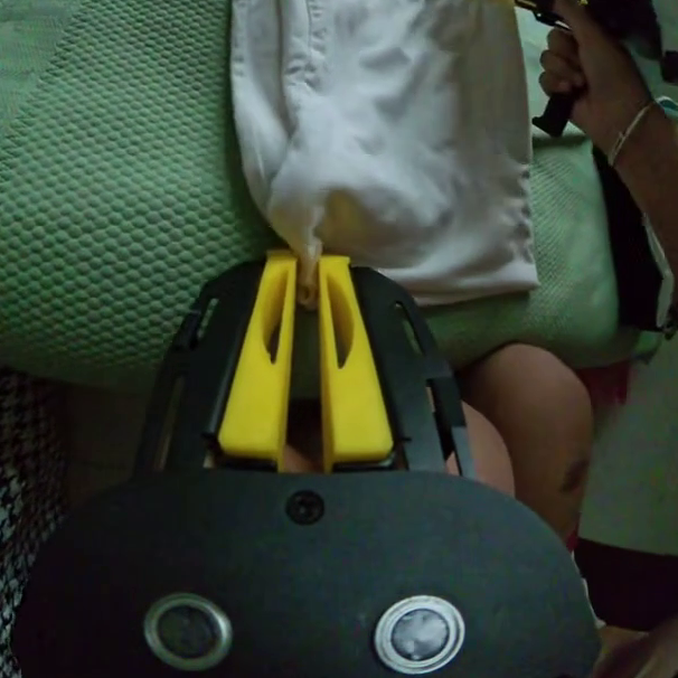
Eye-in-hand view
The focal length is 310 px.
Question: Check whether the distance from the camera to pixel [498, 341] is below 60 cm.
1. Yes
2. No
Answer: 1. Yes

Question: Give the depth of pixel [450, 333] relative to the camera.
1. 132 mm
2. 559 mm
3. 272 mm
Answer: 3. 272 mm

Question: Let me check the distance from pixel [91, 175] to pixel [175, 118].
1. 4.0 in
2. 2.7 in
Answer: 2. 2.7 in

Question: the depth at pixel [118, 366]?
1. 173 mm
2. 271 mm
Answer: 1. 173 mm

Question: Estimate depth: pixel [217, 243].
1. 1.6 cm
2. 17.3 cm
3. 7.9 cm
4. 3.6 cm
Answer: 2. 17.3 cm

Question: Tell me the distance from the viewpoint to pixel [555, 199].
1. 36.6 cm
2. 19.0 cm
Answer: 1. 36.6 cm

